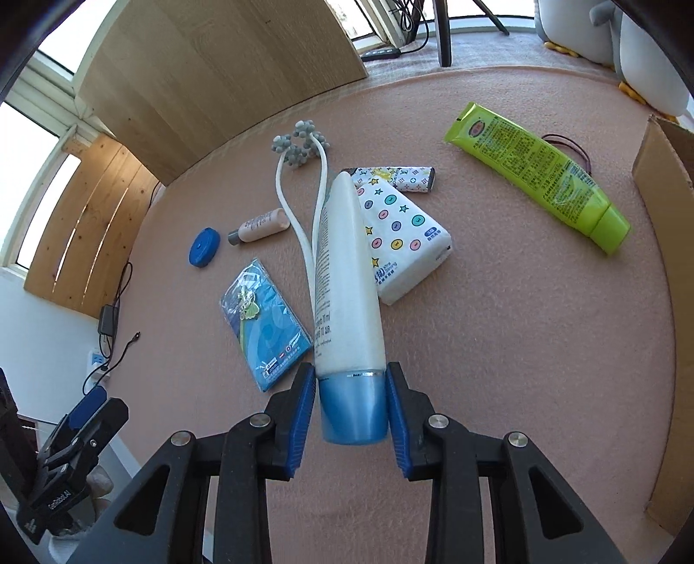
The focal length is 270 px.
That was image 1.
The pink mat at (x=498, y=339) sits 13.2 centimeters from the camera.
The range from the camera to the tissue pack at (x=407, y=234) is 14.5 centimeters.
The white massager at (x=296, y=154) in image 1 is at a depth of 24.0 centimeters.
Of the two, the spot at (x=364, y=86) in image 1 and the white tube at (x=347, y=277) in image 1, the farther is the spot at (x=364, y=86) in image 1.
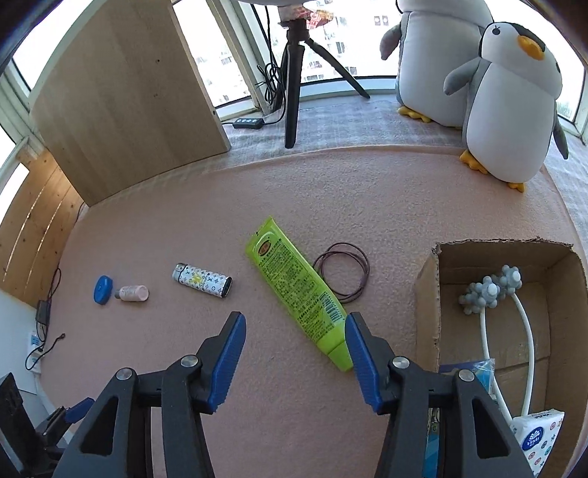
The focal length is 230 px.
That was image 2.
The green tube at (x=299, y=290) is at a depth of 18.9 centimeters.
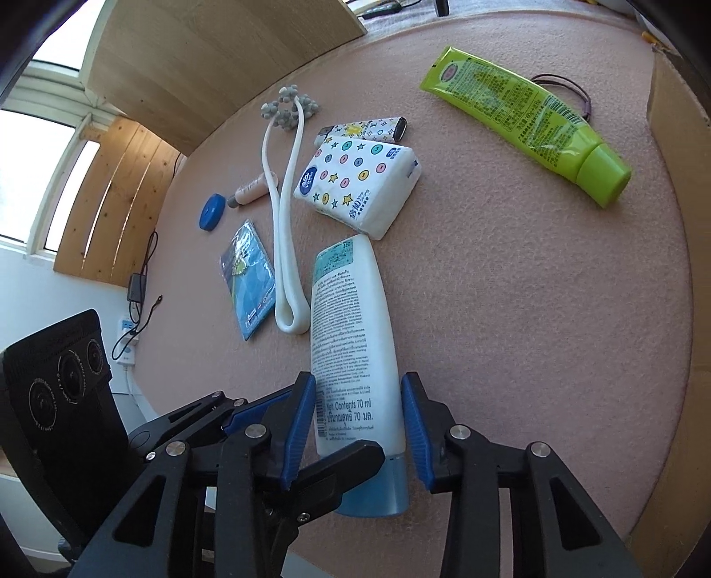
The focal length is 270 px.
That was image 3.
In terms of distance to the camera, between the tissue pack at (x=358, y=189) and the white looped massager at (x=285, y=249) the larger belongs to the white looped massager.
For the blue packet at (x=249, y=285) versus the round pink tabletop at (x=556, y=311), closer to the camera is the round pink tabletop.
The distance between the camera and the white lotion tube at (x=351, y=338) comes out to 12.2 centimeters.
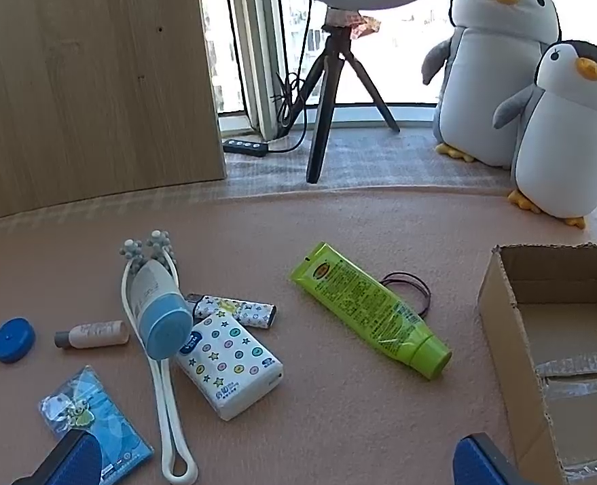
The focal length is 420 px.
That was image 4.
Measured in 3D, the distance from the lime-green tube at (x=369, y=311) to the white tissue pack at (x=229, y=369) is 12.0 centimeters.
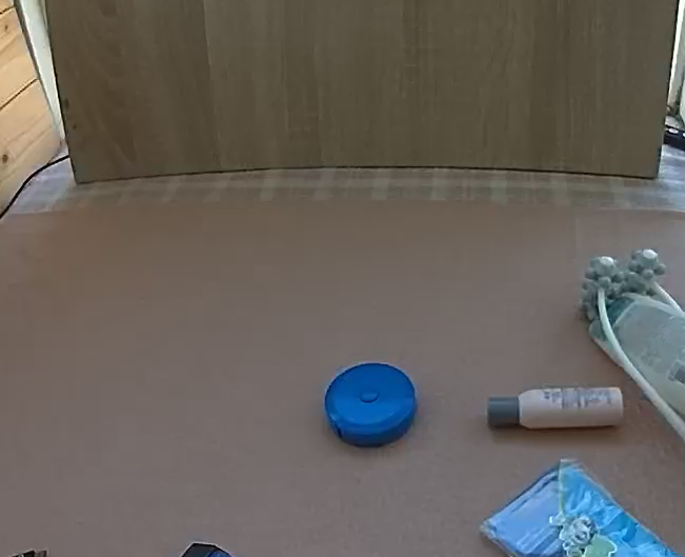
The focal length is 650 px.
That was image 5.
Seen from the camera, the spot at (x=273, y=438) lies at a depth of 35.1 centimeters.
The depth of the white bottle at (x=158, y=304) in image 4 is 28.2 centimeters.
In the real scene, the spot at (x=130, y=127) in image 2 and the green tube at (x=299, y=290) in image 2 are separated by 43.5 centimeters, point to point.
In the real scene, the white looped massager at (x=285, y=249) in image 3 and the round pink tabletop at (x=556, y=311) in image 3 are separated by 16.5 centimeters, point to point.
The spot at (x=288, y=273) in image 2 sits 19.7 centimeters from the camera.
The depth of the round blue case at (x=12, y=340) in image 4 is 33.1 centimeters.
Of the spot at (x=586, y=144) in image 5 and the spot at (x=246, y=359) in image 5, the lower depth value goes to the spot at (x=246, y=359) in image 5.
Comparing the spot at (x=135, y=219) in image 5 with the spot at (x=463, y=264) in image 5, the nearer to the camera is the spot at (x=463, y=264) in image 5.
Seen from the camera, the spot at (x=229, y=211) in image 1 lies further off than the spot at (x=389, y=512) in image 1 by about 17.5 centimeters.
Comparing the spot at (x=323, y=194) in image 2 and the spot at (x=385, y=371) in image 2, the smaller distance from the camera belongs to the spot at (x=385, y=371) in image 2.
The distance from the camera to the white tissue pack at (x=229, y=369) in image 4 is 28.0 centimeters.
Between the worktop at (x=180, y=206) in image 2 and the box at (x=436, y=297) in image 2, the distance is 34.6 centimeters.
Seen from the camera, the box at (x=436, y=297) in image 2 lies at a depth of 11.2 centimeters.
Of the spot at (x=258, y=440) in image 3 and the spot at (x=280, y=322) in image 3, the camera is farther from the spot at (x=280, y=322) in image 3.
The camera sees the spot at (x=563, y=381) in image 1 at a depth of 10.7 centimeters.
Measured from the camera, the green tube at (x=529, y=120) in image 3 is 9.9 centimeters away.
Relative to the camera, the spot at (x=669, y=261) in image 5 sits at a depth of 41.0 centimeters.
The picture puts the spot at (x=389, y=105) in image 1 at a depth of 23.4 centimeters.
